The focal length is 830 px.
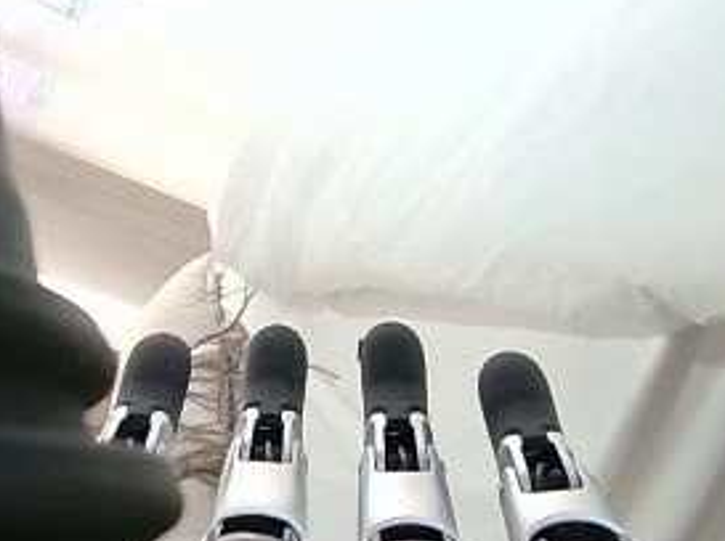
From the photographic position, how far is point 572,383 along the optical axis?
0.605 m

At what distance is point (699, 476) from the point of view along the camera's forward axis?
0.566 metres

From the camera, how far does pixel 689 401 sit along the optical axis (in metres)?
0.563

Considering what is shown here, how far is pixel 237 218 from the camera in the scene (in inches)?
47.74

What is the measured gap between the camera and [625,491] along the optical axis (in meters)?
0.568
